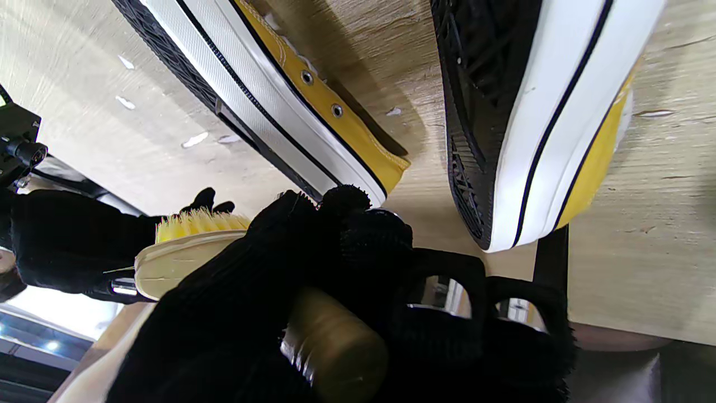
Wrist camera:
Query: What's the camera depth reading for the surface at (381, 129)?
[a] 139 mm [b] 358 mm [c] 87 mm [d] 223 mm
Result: [d] 223 mm
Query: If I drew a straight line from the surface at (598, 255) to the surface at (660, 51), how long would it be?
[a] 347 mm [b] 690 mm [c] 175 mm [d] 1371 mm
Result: [c] 175 mm
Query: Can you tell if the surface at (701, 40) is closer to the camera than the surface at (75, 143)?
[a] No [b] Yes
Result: [b] Yes
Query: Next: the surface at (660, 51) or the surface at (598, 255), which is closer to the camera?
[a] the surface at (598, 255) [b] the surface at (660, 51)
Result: [b] the surface at (660, 51)
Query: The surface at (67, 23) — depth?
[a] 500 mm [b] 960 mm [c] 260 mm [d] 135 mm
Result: [c] 260 mm
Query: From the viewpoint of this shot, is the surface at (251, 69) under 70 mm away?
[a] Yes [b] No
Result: [b] No
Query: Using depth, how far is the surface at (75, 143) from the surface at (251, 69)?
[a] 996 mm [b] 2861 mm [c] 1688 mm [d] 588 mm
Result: [d] 588 mm
